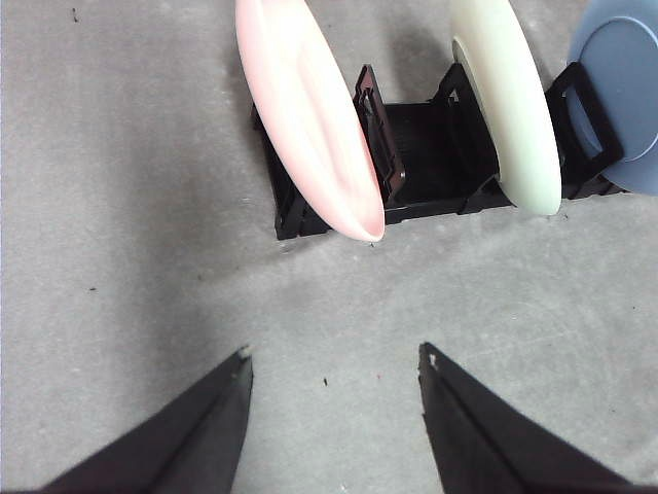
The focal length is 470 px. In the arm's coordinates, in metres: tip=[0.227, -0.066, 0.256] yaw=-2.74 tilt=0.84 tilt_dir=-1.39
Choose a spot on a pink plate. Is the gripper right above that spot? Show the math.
Pink plate: at (280, 59)
Where the gripper would land: (261, 435)
Gap right in the picture: about -0.017 m (measured in the arm's xy plane; from this camera angle, the point appears right of the landing spot)
Gap up in the picture: about 0.166 m
Picture right, in the arm's axes = (cos(yaw), sin(yaw)) = (cos(-2.74), sin(-2.74)) = (-0.920, -0.391)
Picture up, in the arm's axes = (-sin(yaw), cos(yaw)) = (0.391, -0.920)
Move = gap right * picture right + gap up * picture up = -0.017 * (-0.920, -0.391) + 0.166 * (0.391, -0.920) = (0.081, -0.146) m
New position = tip + move = (0.227, -0.066) + (0.081, -0.146) = (0.308, -0.212) m
Length of the move = sqrt(0.081^2 + (-0.146)^2) = 0.167 m
Lined up (within 0.02 m)? 0.167 >= 0.02, so no
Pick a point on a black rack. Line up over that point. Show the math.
Black rack: at (433, 151)
Where the gripper would land: (261, 435)
Gap right in the picture: about 0.143 m
Gap up in the picture: about 0.249 m
Picture right, in the arm's axes = (cos(yaw), sin(yaw)) = (cos(-2.74), sin(-2.74)) = (-0.920, -0.391)
Picture up, in the arm's axes = (-sin(yaw), cos(yaw)) = (0.391, -0.920)
Move = gap right * picture right + gap up * picture up = 0.143 * (-0.920, -0.391) + 0.249 * (0.391, -0.920) = (-0.034, -0.285) m
New position = tip + move = (0.227, -0.066) + (-0.034, -0.285) = (0.193, -0.351) m
Length of the move = sqrt((-0.034)^2 + (-0.285)^2) = 0.287 m
Lined up already (within 0.02 m)? 0.287 >= 0.02, so no
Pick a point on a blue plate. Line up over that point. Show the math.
Blue plate: at (615, 40)
Where the gripper would land: (261, 435)
Gap right in the picture: about 0.268 m
Gap up in the picture: about 0.306 m
Picture right, in the arm's axes = (cos(yaw), sin(yaw)) = (cos(-2.74), sin(-2.74)) = (-0.920, -0.391)
Picture up, in the arm's axes = (-sin(yaw), cos(yaw)) = (0.391, -0.920)
Move = gap right * picture right + gap up * picture up = 0.268 * (-0.920, -0.391) + 0.306 * (0.391, -0.920) = (-0.127, -0.386) m
New position = tip + move = (0.227, -0.066) + (-0.127, -0.386) = (0.100, -0.452) m
Length of the move = sqrt((-0.127)^2 + (-0.386)^2) = 0.406 m
Lined up already (within 0.02 m)? 0.406 >= 0.02, so no
